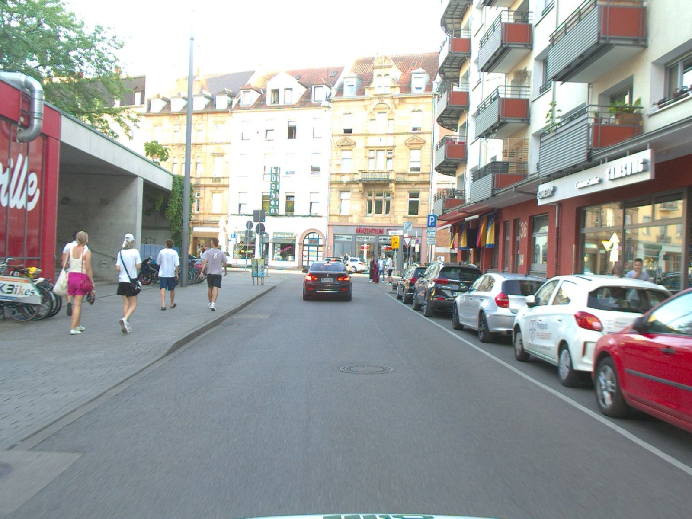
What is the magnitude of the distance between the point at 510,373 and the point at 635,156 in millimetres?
7415

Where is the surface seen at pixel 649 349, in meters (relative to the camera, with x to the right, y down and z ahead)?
(2.94, 0.83, 6.78)

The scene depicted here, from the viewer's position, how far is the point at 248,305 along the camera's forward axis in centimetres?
2292

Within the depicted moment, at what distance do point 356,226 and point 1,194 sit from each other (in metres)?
54.6

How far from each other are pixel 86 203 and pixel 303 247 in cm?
4492

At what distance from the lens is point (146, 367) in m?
10.00

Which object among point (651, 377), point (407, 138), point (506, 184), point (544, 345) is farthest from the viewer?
point (407, 138)

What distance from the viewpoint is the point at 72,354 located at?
10595 mm

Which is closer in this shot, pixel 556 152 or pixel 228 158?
pixel 556 152

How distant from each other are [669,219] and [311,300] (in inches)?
488

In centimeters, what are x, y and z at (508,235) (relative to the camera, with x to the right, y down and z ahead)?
(720, -102, 3102)

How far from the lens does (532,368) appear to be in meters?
11.2

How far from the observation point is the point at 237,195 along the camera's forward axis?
75.4 metres

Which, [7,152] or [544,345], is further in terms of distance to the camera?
[7,152]

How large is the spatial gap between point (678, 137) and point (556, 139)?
5.90 m

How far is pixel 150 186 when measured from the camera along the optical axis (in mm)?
32234

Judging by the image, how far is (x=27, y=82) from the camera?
56.5 ft

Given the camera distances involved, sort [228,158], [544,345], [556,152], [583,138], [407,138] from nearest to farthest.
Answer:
[544,345], [583,138], [556,152], [407,138], [228,158]

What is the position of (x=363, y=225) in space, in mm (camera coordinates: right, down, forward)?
(1733, -3261, 69685)

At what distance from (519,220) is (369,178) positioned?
40.2 meters

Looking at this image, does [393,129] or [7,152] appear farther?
[393,129]

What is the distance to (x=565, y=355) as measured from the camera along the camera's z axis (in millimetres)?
9549

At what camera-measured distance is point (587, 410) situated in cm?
783
